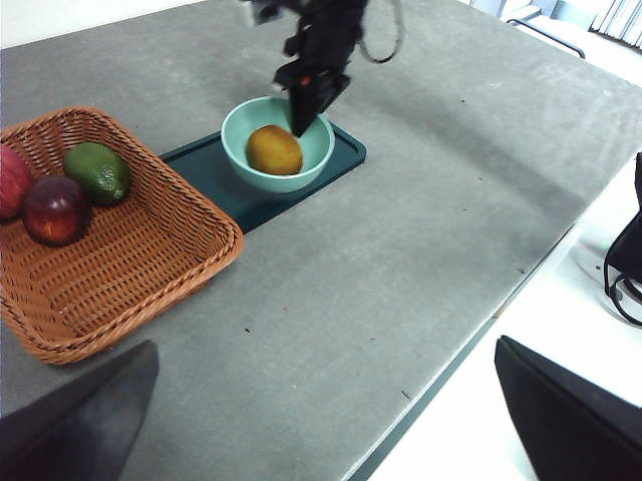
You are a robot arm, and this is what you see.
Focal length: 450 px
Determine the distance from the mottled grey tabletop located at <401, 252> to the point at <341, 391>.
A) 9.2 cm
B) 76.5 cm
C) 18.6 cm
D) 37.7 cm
C)
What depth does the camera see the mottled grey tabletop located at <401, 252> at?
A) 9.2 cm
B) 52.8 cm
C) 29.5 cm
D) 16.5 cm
B)
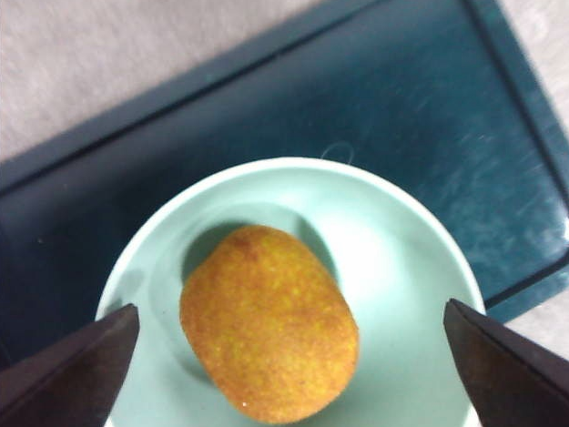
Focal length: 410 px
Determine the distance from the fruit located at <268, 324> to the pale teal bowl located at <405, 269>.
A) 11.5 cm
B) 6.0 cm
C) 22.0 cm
B)
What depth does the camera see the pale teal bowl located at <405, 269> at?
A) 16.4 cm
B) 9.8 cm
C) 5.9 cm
A)
